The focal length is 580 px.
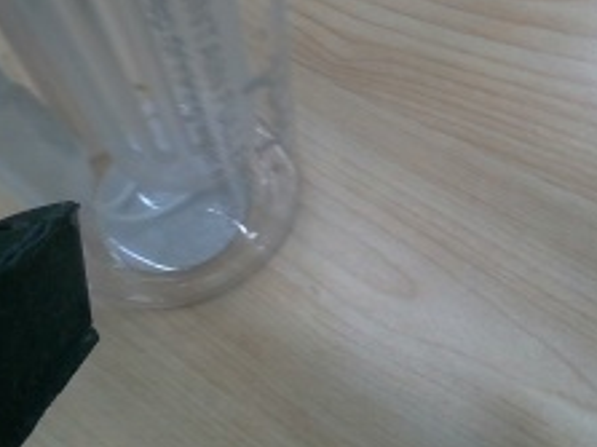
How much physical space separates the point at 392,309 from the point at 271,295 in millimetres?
30

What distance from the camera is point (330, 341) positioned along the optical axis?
14.3 centimetres

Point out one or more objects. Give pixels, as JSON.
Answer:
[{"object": "cup", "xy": [156, 65]}]

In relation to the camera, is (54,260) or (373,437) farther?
(373,437)

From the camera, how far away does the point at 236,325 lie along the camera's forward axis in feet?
0.482

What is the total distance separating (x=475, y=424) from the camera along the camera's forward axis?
0.429ft

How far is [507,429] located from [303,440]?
0.045m

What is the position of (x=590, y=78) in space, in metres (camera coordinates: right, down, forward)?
(0.092, -0.045, 0.176)

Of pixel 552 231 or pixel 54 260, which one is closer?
pixel 54 260

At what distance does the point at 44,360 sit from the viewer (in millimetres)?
76

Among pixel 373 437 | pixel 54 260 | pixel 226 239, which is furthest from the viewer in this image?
pixel 226 239

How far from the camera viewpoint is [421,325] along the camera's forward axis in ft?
0.468

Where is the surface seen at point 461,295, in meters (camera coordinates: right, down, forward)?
(0.041, 0.018, 0.146)

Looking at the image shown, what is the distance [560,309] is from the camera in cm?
14.2

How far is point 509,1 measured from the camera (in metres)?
0.196

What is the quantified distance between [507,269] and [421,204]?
0.028 metres

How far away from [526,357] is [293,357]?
0.055 metres

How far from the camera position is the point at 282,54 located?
0.630 ft
